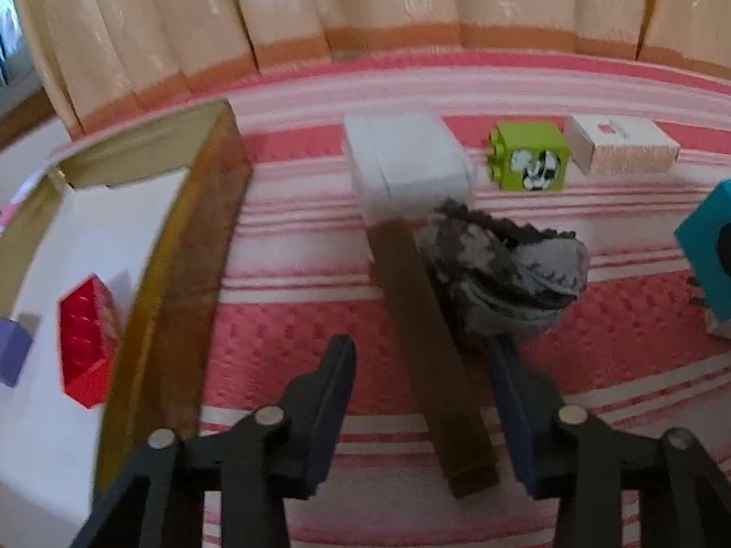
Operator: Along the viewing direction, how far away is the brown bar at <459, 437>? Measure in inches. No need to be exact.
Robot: ~4 in
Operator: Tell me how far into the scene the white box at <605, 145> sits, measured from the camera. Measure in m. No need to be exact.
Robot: ~0.21 m
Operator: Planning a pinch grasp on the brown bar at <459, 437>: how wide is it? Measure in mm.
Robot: ~16 mm
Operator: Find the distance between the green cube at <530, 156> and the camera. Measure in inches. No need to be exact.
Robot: ~8 in
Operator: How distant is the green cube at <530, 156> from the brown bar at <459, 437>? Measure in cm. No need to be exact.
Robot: ~15 cm
